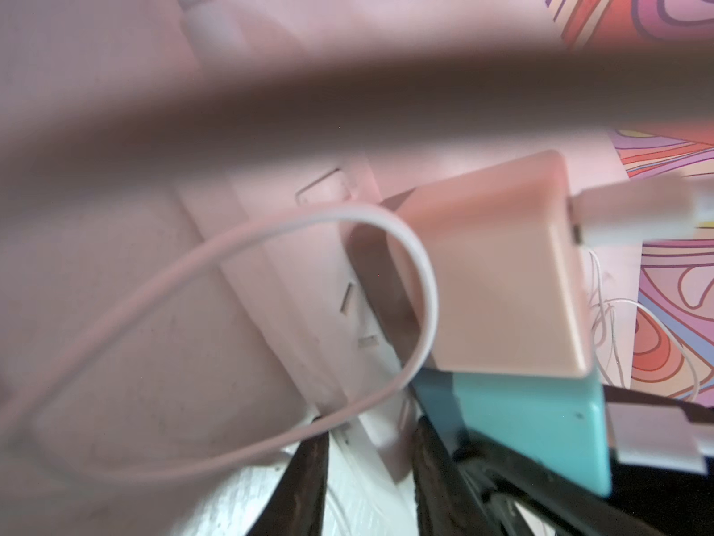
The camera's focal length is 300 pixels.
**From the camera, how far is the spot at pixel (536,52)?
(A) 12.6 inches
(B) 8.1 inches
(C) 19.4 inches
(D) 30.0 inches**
B

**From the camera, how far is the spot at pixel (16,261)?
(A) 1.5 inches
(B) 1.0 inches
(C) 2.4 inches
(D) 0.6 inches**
C

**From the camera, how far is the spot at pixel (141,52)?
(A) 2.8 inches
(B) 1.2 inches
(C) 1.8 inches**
A

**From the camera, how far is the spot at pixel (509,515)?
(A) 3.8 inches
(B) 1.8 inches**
A

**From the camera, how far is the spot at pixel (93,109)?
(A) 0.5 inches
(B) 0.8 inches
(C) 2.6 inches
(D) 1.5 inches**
C

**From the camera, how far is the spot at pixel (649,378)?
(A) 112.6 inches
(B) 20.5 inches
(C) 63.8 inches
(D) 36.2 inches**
B

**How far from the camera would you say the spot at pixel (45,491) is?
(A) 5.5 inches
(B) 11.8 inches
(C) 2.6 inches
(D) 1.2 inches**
C

